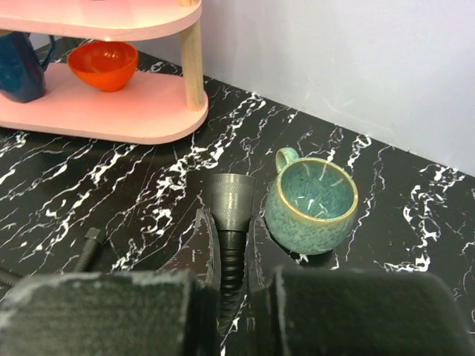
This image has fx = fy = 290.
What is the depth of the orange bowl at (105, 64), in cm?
46.3
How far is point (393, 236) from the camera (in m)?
0.391
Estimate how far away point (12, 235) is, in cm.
36.4
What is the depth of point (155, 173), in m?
0.441
